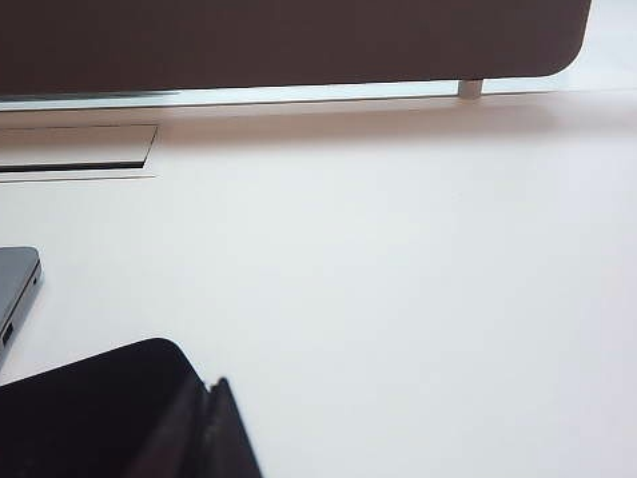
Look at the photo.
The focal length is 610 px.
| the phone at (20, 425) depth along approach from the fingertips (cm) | 9.8 |
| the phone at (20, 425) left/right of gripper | left |
